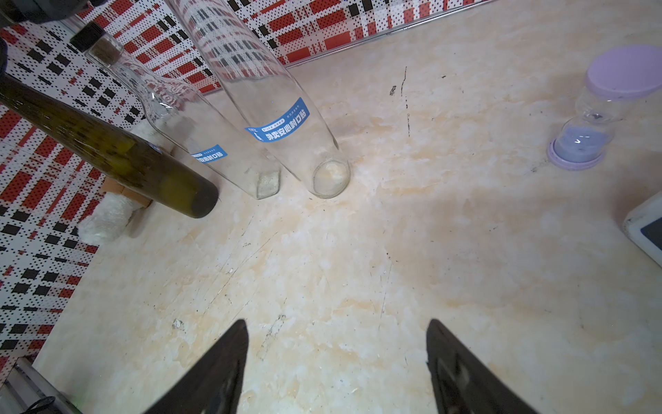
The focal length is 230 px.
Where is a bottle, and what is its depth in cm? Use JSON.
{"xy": [180, 114], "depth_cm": 27.3}
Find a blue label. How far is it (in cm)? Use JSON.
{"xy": [272, 132], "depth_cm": 24.1}
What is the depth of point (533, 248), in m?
0.231
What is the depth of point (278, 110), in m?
0.227
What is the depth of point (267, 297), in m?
0.333
